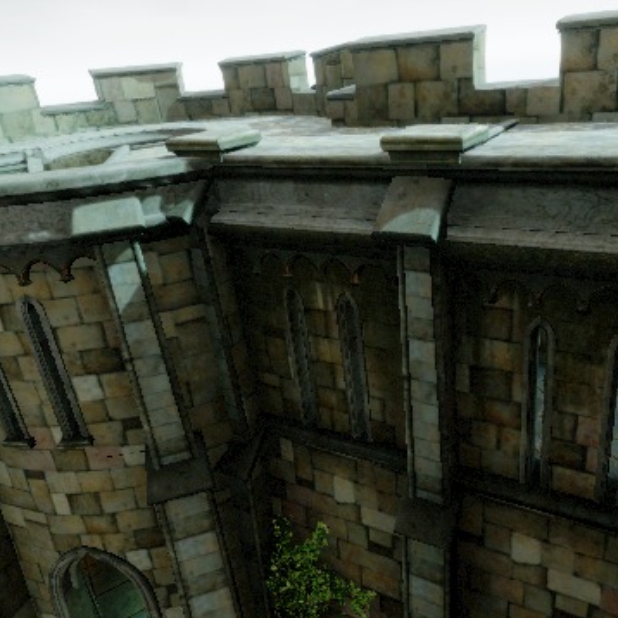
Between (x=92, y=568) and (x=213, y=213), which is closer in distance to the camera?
(x=213, y=213)

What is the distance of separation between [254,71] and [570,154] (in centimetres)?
1165

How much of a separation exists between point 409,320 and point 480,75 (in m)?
5.10

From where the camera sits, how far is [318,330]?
8.39 m

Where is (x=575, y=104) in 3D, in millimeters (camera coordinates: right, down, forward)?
(4219, -3232, 8189)

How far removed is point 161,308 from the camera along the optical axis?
876 centimetres

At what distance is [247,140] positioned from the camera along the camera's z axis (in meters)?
8.01

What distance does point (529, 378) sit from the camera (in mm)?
6667

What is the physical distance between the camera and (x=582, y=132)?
7399 mm

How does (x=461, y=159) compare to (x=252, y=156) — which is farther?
(x=252, y=156)

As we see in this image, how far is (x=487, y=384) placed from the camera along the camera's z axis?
7.07 metres

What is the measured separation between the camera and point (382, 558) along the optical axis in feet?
30.8

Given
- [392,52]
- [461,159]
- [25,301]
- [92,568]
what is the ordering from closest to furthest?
[461,159] < [25,301] < [392,52] < [92,568]

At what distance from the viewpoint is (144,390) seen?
888cm

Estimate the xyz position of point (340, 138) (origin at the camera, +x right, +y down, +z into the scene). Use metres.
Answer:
(0.59, -2.88, 9.28)

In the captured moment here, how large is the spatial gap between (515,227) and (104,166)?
557cm

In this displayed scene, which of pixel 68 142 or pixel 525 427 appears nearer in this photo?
pixel 525 427

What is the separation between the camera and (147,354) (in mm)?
8670

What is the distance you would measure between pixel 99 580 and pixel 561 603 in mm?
11747

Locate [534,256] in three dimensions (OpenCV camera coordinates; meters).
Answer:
(2.45, -0.58, 5.70)

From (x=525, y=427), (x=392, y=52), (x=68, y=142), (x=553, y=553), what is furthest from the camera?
(x=68, y=142)

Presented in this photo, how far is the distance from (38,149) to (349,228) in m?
7.85

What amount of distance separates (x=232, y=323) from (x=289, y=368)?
1.16m
